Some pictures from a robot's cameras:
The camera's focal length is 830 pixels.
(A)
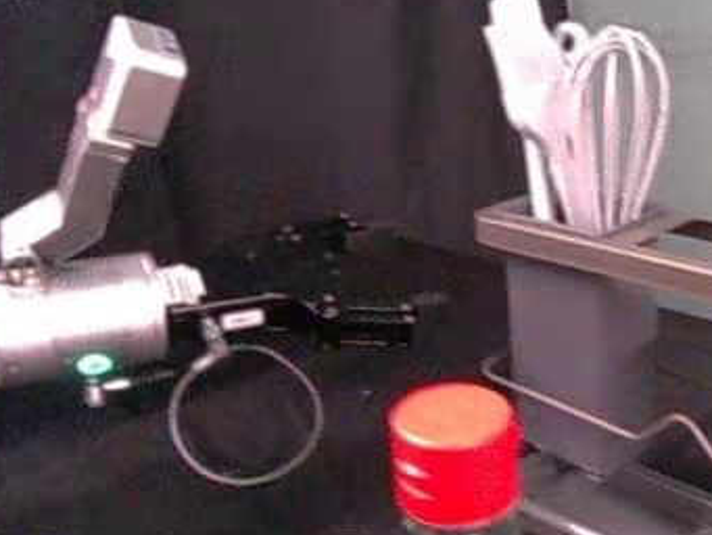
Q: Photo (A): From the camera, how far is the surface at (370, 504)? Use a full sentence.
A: The surface at (370, 504) lies at roughly 44.6 cm from the camera.
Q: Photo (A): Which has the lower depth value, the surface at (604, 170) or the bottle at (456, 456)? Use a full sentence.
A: When the surface at (604, 170) and the bottle at (456, 456) are compared by distance to the camera, the closer is the bottle at (456, 456).
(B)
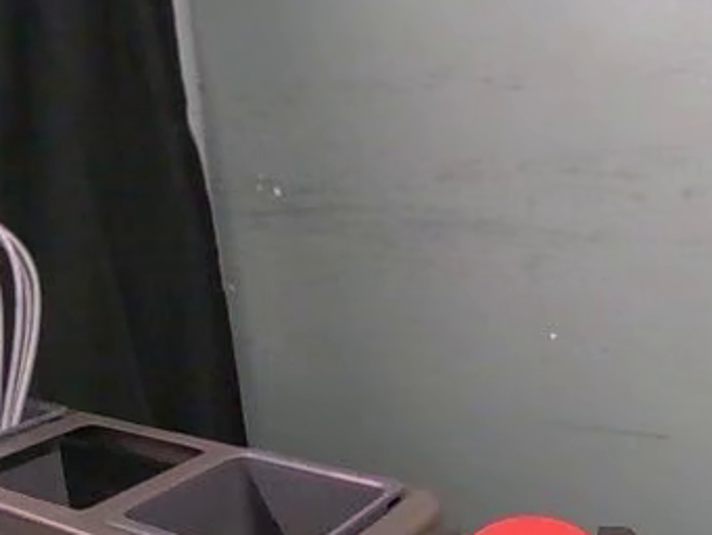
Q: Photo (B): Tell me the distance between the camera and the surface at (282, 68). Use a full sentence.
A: The surface at (282, 68) has a depth from the camera of 89.1 cm.
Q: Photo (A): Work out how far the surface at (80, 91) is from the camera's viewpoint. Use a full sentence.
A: The image puts the surface at (80, 91) at a depth of 80.6 cm.
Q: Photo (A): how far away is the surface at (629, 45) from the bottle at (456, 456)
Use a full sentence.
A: The straight-line distance between the bottle at (456, 456) and the surface at (629, 45) is 20.7 cm.
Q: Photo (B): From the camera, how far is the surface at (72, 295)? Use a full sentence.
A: The distance from the camera to the surface at (72, 295) comes out to 93.7 cm.
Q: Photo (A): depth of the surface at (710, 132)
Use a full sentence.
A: Along the camera's viewing axis, the surface at (710, 132) is 86.9 cm out.
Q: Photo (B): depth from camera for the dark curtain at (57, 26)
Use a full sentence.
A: Along the camera's viewing axis, the dark curtain at (57, 26) is 88.8 cm out.
